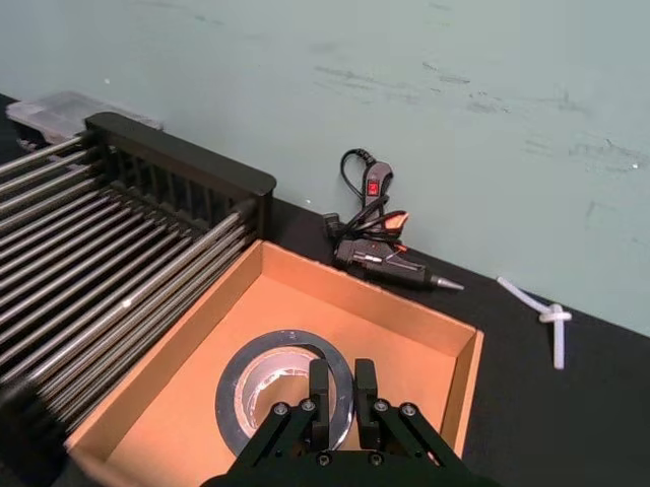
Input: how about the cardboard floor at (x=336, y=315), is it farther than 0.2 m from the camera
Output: yes
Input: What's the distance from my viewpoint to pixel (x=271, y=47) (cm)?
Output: approx. 37.1 cm
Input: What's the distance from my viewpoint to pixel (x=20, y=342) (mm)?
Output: approx. 283 mm
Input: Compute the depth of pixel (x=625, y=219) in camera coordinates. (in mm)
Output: approx. 320 mm
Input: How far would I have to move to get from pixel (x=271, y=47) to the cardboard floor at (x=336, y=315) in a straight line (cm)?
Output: approx. 25.5 cm
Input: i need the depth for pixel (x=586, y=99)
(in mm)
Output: approx. 284 mm
